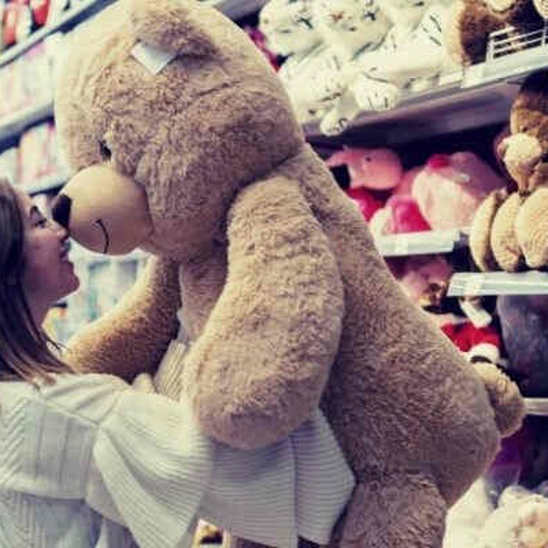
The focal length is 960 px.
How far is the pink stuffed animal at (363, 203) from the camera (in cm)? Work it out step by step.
Opposite edges: (348, 188), (370, 219)
Real size: about 8.4 cm
Apparent size = sqrt((370 - 348)^2 + (219 - 188)^2) = 38 px
Distance from the camera = focal length * real size / apparent size = 960 * 8.4 / 38 = 212.2 cm
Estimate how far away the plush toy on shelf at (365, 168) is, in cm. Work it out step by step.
Opposite edges: (326, 163), (403, 167)
Real size: about 16.8 cm
Apparent size = sqrt((403 - 326)^2 + (167 - 163)^2) = 77 px
Distance from the camera = focal length * real size / apparent size = 960 * 16.8 / 77 = 209.5 cm
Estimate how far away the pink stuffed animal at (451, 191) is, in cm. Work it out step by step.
Opposite edges: (487, 163), (430, 227)
Real size: about 17.0 cm
Apparent size = sqrt((487 - 430)^2 + (227 - 163)^2) = 86 px
Distance from the camera = focal length * real size / apparent size = 960 * 17.0 / 86 = 189.8 cm
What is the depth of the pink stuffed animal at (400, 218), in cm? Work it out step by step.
Opposite edges: (369, 226), (426, 219)
Real size: about 11.9 cm
Apparent size = sqrt((426 - 369)^2 + (226 - 219)^2) = 57 px
Distance from the camera = focal length * real size / apparent size = 960 * 11.9 / 57 = 200.4 cm
